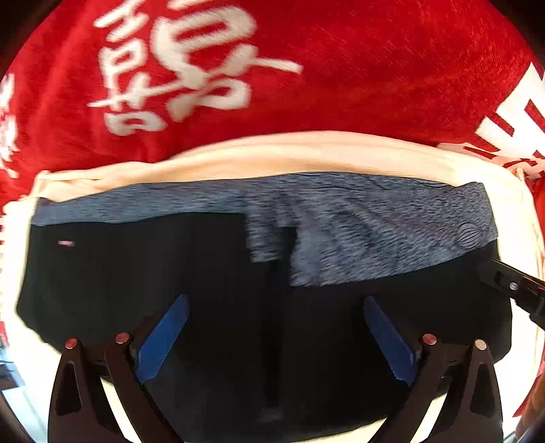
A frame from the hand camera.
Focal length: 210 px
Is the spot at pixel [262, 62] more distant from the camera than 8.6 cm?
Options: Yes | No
Yes
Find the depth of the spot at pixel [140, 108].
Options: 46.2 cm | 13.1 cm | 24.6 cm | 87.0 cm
13.1 cm
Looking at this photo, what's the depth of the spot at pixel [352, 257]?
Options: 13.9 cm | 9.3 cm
13.9 cm
